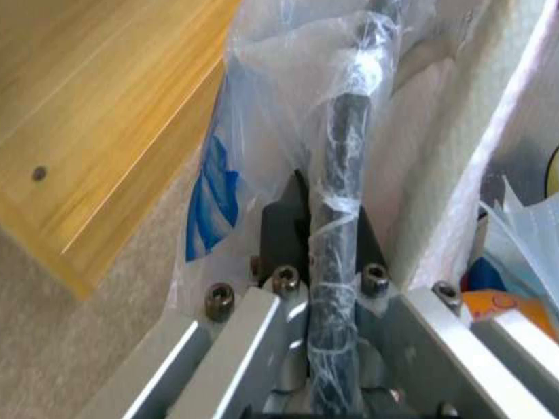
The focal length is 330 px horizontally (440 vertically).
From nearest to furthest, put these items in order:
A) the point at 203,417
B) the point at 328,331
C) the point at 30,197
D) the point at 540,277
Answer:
the point at 203,417 → the point at 328,331 → the point at 540,277 → the point at 30,197

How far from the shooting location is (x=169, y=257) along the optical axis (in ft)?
1.368

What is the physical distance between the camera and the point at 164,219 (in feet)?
1.403

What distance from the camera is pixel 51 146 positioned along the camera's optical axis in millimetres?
349

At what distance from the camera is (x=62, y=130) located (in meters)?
0.357

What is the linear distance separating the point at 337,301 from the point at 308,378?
0.76 inches

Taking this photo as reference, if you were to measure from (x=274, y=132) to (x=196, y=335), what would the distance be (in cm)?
6.6

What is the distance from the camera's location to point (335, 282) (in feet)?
0.307

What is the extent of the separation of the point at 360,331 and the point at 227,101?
83mm

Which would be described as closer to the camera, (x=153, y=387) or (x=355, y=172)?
(x=153, y=387)

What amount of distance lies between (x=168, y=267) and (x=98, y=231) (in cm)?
9.1

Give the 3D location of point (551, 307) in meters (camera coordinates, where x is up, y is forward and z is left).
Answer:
(-0.037, 0.171, -0.139)

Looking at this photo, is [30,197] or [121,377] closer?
[121,377]

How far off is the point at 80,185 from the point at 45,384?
6.35 inches

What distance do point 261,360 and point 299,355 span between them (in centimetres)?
2.0

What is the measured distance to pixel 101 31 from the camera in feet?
1.359

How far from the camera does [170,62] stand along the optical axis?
0.410 metres

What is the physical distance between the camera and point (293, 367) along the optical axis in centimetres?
9.7

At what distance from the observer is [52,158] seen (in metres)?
0.343

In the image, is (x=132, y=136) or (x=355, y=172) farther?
(x=132, y=136)

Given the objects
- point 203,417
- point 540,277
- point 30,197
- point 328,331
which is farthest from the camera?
point 30,197

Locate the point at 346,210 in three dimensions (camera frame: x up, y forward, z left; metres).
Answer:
(0.000, 0.096, -0.019)

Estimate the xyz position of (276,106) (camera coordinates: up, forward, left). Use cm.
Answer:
(2.8, 12.2, 0.1)
